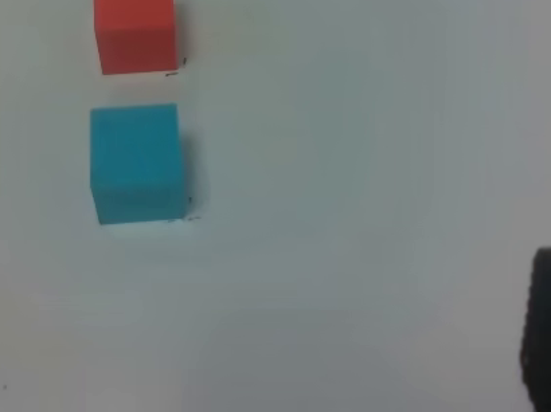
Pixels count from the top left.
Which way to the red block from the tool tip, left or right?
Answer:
left
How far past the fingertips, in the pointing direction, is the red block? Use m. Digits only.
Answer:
0.287
